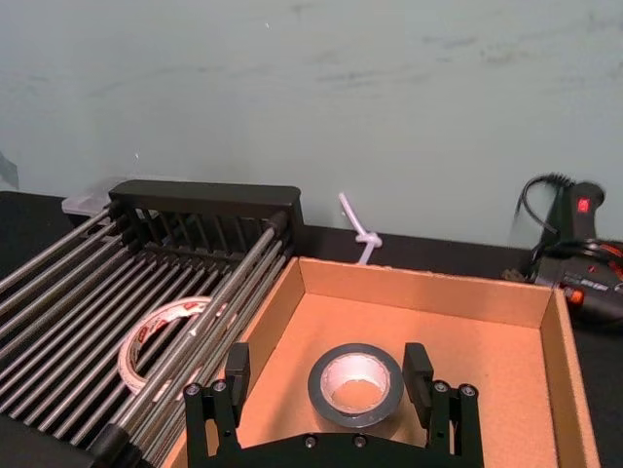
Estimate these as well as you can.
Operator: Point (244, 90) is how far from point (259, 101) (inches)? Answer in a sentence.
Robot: The actual distance between point (259, 101) and point (244, 90) is close to 0.7in.
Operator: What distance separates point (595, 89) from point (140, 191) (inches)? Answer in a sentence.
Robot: The 3D distance between point (595, 89) and point (140, 191) comes to 15.6in.
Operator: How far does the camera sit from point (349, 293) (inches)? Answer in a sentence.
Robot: The distance between the lens and point (349, 293) is 13.0in.
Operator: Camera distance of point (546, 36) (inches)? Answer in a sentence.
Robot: In camera coordinates, point (546, 36) has a depth of 10.6in.
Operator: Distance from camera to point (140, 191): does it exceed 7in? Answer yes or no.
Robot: Yes.
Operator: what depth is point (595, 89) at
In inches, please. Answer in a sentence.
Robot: Relative to the camera, point (595, 89) sits at a depth of 10.8in.
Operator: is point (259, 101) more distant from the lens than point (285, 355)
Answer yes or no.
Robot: Yes.
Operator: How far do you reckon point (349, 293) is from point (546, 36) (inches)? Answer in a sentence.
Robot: Point (349, 293) and point (546, 36) are 9.5in apart.
